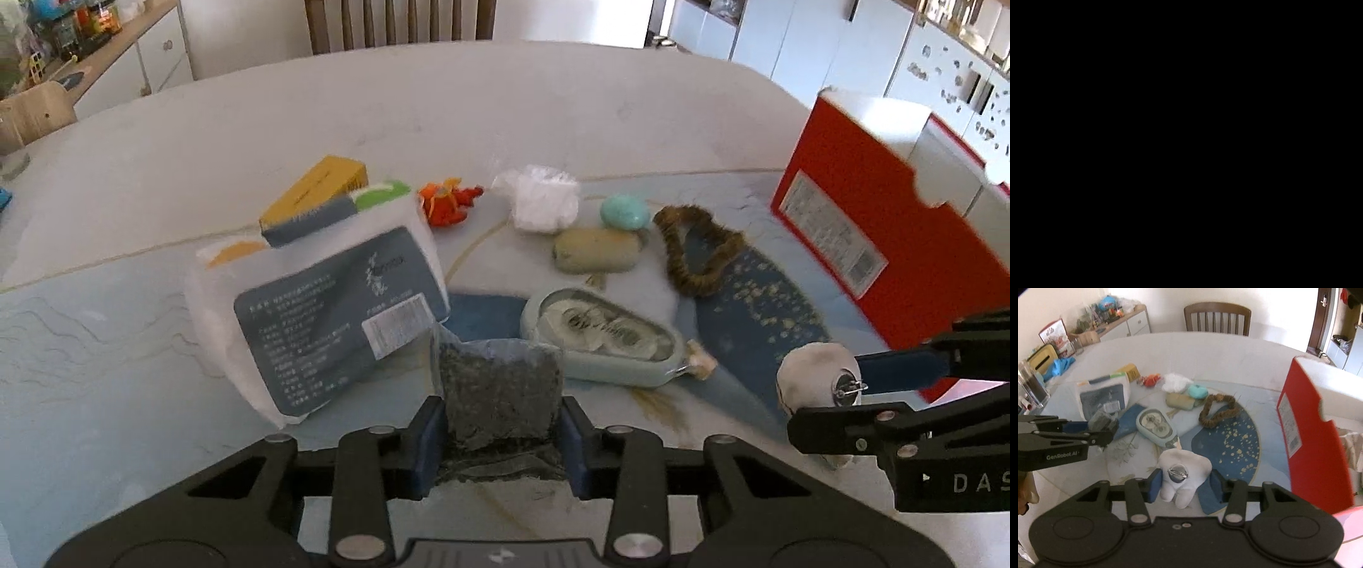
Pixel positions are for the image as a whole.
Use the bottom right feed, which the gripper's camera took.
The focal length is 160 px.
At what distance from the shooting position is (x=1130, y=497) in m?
0.072

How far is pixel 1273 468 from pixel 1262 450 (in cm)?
3.0

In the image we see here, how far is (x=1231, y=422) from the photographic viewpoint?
24.0cm

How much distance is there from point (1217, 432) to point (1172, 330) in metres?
1.115

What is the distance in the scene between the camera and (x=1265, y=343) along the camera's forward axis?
15.62 inches

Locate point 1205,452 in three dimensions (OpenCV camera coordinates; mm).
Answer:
(23, 23, 215)

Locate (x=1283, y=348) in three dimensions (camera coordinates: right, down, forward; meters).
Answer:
(0.293, -0.267, 0.379)

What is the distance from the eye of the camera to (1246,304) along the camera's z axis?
0.728m

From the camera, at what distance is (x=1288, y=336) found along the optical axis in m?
0.821

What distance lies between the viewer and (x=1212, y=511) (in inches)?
6.76

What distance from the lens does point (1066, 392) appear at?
14.64 inches

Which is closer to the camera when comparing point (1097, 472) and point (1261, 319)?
point (1097, 472)

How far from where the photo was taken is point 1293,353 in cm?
36.8

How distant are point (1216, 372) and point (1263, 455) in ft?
0.660

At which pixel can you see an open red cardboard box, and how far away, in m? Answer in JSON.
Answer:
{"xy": [1304, 425], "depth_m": 0.153}

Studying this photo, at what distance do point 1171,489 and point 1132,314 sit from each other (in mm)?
1097

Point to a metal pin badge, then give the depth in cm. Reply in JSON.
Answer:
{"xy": [1184, 471], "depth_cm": 12.5}

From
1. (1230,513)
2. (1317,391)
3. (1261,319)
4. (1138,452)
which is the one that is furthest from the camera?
(1261,319)

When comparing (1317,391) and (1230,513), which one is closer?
(1230,513)
